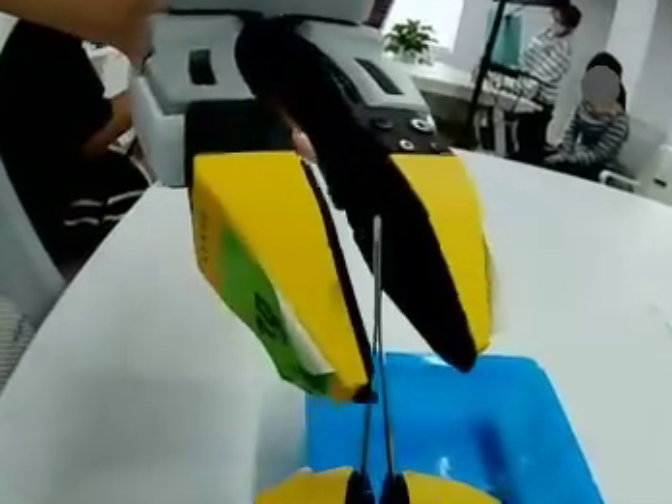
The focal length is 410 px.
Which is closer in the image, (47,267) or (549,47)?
(47,267)

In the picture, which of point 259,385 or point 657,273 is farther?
point 657,273

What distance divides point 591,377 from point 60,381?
1.213ft

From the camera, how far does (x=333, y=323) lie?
6.5 centimetres

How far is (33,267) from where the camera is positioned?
0.835ft

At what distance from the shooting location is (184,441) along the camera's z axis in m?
0.19

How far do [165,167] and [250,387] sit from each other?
164 mm

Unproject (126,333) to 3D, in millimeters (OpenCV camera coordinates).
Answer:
(-143, 51, 246)

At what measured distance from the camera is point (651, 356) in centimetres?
28.0

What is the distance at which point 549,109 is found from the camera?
211.1 cm

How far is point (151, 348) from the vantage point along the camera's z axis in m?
0.24

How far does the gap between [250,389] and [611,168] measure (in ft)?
7.42

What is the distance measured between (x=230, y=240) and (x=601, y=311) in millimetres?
383

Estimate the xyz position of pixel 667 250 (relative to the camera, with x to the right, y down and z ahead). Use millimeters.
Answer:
(542, -17, 512)

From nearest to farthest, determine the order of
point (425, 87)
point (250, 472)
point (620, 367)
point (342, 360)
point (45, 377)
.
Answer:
point (342, 360), point (250, 472), point (45, 377), point (620, 367), point (425, 87)

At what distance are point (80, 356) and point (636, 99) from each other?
4427 millimetres

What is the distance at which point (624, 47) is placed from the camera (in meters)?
3.02

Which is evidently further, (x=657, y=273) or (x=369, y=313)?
(x=657, y=273)

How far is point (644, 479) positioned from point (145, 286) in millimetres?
378

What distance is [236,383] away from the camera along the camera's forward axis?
0.737ft

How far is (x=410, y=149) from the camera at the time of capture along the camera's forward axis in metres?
0.10

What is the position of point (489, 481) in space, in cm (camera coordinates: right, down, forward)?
(7.9, 12.0, 17.8)

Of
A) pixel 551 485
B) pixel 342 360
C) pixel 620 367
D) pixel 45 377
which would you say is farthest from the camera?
pixel 620 367
